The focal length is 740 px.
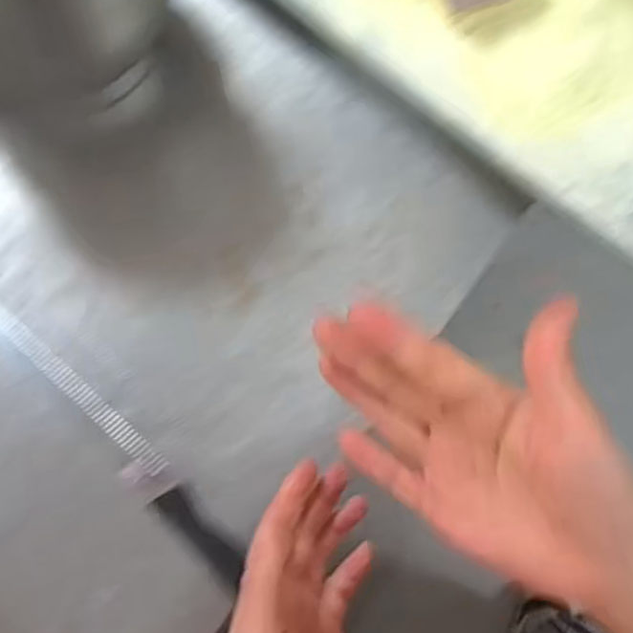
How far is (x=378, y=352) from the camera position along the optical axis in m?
0.304

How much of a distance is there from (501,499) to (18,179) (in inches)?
18.02

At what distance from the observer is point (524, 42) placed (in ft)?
1.934

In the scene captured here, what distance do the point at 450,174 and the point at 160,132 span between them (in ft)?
0.846

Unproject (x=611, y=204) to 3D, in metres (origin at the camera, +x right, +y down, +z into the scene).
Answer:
(0.235, -0.090, 0.587)

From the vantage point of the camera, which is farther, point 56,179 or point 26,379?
point 56,179

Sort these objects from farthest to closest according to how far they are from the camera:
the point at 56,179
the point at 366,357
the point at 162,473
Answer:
the point at 56,179, the point at 162,473, the point at 366,357

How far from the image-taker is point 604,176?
0.584 meters

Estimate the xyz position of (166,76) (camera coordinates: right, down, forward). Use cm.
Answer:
(-12.8, -20.5, 63.3)

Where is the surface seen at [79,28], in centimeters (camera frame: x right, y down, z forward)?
(-16.0, -19.5, 50.1)

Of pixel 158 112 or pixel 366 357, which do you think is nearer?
pixel 366 357

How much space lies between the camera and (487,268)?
580 millimetres

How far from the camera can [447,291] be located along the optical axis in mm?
577

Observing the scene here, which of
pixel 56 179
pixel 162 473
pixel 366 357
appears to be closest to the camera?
pixel 366 357

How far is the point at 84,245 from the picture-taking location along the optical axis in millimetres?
650

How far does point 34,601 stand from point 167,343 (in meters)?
0.203

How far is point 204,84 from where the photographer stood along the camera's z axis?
64.7cm

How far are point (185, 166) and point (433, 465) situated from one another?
0.434 m

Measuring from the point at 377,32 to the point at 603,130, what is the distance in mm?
196

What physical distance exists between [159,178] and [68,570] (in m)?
0.337

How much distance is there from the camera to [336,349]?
0.318 metres

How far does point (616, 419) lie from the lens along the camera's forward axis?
138.7cm
